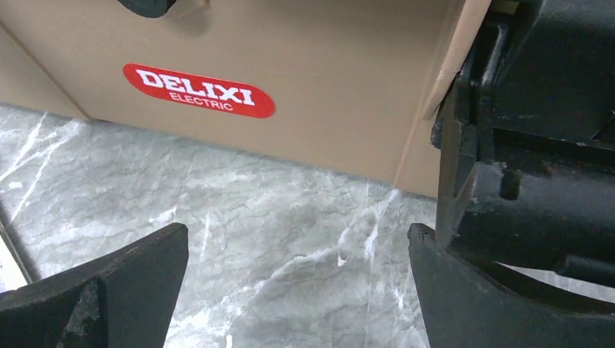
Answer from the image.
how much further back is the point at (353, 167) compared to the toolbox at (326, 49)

Compared with the toolbox at (326, 49), the point at (353, 167) is farther from the lens by 78 mm.

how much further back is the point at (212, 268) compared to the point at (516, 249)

Compared with the point at (516, 249), the point at (212, 268) is farther from the lens by 147 mm.

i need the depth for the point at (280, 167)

In camera coordinates, the point at (280, 167) has a depth of 238 mm.

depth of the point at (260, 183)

As far as I can tell, the point at (260, 183) is 232 mm from the camera.

